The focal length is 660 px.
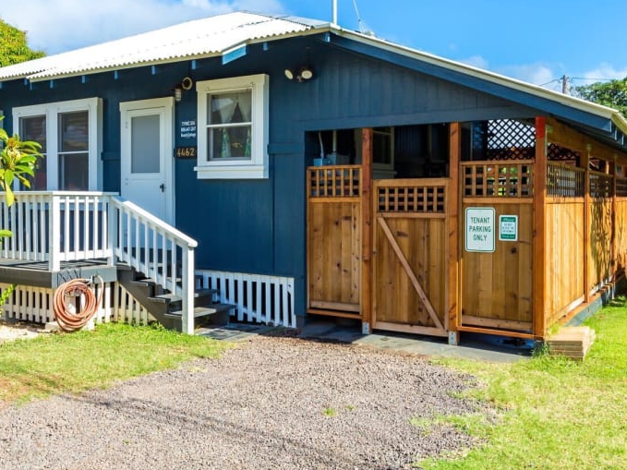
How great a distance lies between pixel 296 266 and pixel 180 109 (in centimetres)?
279

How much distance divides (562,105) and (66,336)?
5.72m

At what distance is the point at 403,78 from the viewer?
7.30m

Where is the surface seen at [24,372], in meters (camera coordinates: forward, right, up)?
(5.72, -2.57, -1.22)

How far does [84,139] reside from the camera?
9.93 m

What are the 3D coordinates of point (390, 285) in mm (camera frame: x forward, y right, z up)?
(7510, 860, -573)

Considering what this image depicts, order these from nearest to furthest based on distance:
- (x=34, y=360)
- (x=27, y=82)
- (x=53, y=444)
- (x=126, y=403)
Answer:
(x=53, y=444)
(x=126, y=403)
(x=34, y=360)
(x=27, y=82)

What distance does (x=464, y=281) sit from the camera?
7.09 m

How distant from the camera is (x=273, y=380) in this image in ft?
18.8

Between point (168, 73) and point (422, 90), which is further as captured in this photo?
point (168, 73)

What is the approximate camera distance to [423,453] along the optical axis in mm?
4050

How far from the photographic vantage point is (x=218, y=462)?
3857mm

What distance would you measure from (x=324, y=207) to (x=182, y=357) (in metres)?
2.54

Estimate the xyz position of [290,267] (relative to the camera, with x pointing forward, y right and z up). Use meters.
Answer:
(8.10, -0.29, -0.40)

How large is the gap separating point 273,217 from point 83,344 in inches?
107

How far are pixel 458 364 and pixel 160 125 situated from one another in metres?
5.22

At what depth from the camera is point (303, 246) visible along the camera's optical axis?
8.00 m

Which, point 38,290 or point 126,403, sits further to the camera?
point 38,290

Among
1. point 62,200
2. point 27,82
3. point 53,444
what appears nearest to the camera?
point 53,444

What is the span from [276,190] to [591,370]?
3995 mm

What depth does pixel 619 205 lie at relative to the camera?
37.9ft

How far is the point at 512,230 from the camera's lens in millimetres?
6800

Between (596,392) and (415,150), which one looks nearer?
(596,392)
